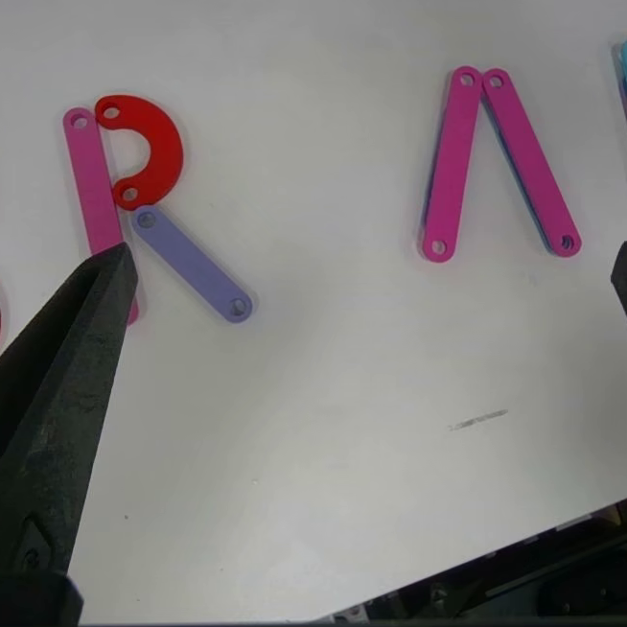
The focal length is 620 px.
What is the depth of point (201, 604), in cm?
32.7
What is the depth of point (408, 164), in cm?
39.2
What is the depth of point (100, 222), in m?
0.348
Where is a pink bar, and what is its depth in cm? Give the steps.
Pixel: (550, 209)
Edges: (490, 70), (570, 256)
Apparent size = sqrt((570 - 490)^2 + (256 - 70)^2) = 202 px
Actual size ≈ 13.2 cm
Distance from the camera = focal length * actual size / apparent size = 620 * 13.2 / 202 = 40.5 cm
